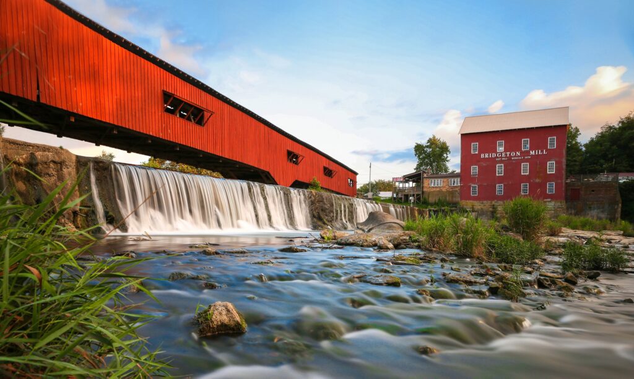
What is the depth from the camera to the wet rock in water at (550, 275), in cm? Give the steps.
Opposite edges: (538, 273), (562, 276)
Actual size parallel to the image plane ≈ 34.3 cm
Apparent size = √((562 - 538)² + (276 - 273)²) = 24 px
Focal length ≈ 340 px
Depth = focal length · actual size / apparent size = 340 · 34.3 / 24 = 485.9 cm
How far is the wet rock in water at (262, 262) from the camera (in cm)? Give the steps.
Opposite edges: (252, 263), (274, 262)
Actual size parallel to the image plane ≈ 34.9 cm
Apparent size = √((274 - 252)² + (263 - 262)²) = 22 px
Depth = focal length · actual size / apparent size = 340 · 34.9 / 22 = 539.4 cm
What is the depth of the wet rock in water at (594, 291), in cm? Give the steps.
Opposite edges: (582, 289), (604, 292)
Actual size parallel to the image plane ≈ 27.5 cm
Apparent size = √((604 - 582)² + (292 - 289)²) = 22 px
Depth = focal length · actual size / apparent size = 340 · 27.5 / 22 = 425.0 cm
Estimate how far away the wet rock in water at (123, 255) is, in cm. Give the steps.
Opposite edges: (112, 255), (137, 255)
Actual size parallel to the image plane ≈ 37.3 cm
Apparent size = 137 - 112 = 25 px
Depth = focal length · actual size / apparent size = 340 · 37.3 / 25 = 507.3 cm
